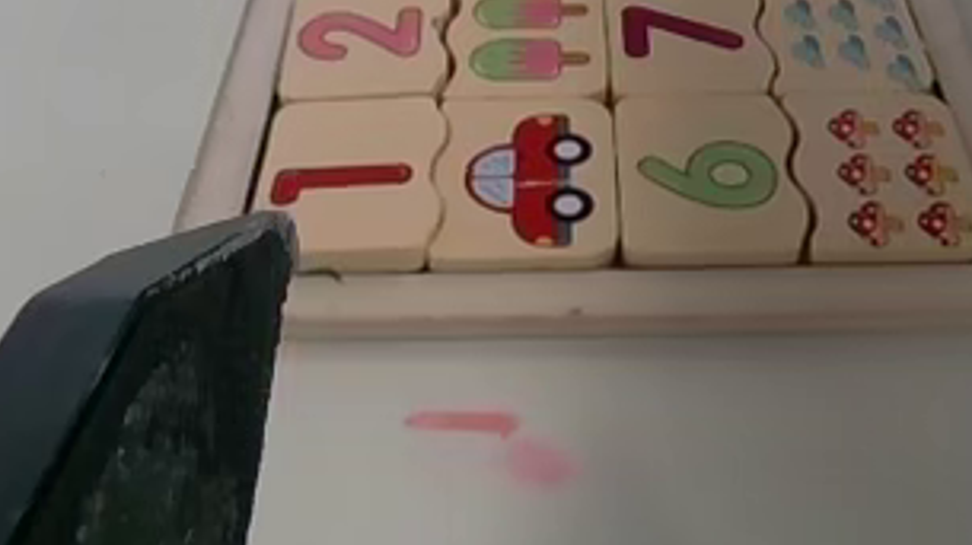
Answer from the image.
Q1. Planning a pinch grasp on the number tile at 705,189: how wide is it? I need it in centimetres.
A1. The number tile at 705,189: about 2.7 centimetres.

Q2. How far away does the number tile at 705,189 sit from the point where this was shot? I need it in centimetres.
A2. The depth is 19.4 centimetres.

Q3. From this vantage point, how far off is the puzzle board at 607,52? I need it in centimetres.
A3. 22.1 centimetres, roughly.

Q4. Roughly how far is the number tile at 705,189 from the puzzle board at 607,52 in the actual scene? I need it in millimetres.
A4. My estimate is 38 millimetres.

